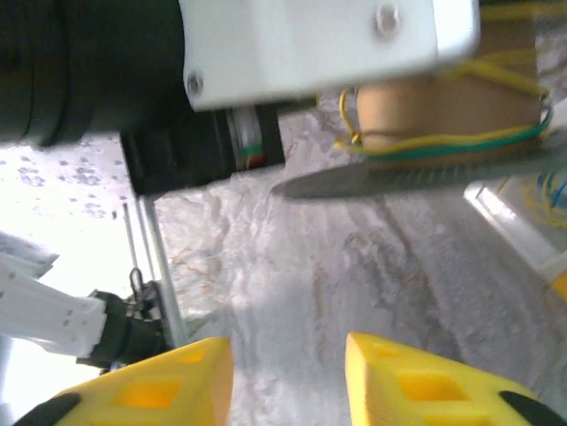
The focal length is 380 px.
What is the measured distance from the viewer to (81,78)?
90 millimetres

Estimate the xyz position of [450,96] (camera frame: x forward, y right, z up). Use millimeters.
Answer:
(161, 72, 50)

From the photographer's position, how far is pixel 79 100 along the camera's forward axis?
3.67 inches

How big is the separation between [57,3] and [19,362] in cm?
82.2

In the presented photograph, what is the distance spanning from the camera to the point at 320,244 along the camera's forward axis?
19.70 inches

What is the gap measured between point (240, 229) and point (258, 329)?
0.159 metres

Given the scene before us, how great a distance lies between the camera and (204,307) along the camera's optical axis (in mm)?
547

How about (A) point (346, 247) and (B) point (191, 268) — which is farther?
(B) point (191, 268)

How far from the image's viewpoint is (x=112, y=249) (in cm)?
71.3

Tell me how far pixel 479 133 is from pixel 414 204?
1.023ft

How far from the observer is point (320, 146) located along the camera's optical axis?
0.576 m

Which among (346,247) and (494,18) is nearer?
(494,18)

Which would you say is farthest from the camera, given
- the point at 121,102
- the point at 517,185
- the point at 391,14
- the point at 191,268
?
the point at 191,268

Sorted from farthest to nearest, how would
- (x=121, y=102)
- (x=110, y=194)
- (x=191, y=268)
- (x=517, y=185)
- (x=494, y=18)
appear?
1. (x=110, y=194)
2. (x=191, y=268)
3. (x=517, y=185)
4. (x=494, y=18)
5. (x=121, y=102)

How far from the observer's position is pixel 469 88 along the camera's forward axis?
0.519ft

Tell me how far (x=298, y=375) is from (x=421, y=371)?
400mm

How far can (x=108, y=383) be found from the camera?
0.069 meters

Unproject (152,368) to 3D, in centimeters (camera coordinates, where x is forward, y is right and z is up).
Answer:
(7.4, -2.6, -3.1)

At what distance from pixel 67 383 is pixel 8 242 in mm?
297

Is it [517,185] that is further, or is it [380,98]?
[517,185]

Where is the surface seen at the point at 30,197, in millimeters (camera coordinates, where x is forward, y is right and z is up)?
(666, -450, 27)

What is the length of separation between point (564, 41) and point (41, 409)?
1.998 feet

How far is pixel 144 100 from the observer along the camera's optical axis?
0.351 ft
